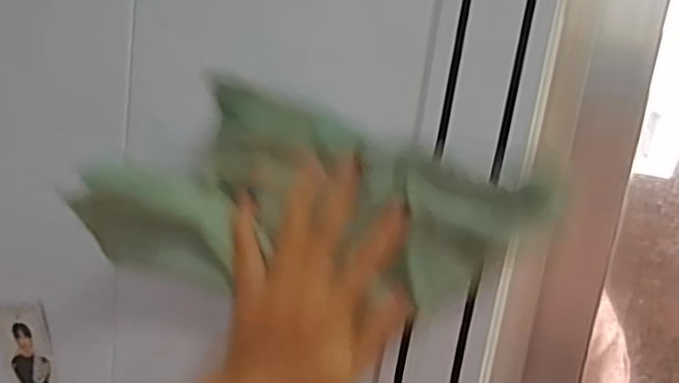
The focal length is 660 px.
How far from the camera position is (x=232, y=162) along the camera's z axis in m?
0.43

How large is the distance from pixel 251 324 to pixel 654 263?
1.089 ft

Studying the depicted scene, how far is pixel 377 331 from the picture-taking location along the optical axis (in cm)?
40.0

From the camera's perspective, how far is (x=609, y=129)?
1.693 feet

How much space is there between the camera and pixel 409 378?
42.9 cm

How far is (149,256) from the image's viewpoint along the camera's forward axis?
1.426 ft

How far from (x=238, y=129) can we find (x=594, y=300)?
33.0 centimetres

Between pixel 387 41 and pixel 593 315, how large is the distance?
282mm

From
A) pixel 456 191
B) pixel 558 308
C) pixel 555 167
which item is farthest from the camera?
pixel 558 308

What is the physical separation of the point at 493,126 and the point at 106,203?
0.767ft

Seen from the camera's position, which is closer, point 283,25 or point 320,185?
point 320,185

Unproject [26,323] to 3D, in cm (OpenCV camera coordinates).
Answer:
(-25.7, 10.9, 54.3)

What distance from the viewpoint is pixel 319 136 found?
1.352 feet

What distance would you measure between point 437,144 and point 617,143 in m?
0.20

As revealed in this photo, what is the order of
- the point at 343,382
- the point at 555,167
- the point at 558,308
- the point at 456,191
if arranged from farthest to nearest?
the point at 558,308
the point at 555,167
the point at 343,382
the point at 456,191

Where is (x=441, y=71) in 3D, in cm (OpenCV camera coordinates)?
(6.0, -7.0, 38.7)

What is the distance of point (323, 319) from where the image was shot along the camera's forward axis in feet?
1.29

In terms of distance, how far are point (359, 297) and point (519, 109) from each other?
144 millimetres

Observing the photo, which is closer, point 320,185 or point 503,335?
point 320,185

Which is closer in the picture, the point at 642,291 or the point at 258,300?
the point at 258,300

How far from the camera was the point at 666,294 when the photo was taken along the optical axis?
0.54m

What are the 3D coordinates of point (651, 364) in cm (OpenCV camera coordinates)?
(25.7, 14.2, 54.8)

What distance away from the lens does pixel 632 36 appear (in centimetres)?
49.7
